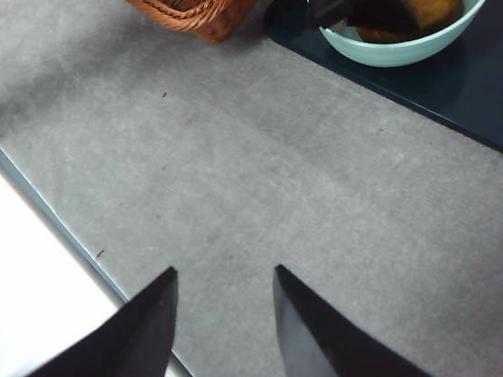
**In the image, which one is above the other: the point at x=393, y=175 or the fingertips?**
the point at x=393, y=175

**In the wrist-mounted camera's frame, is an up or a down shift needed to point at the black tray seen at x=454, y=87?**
up

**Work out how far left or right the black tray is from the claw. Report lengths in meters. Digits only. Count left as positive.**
-0.165

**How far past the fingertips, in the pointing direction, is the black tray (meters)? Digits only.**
0.192

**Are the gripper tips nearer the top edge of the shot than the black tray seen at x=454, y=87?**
no

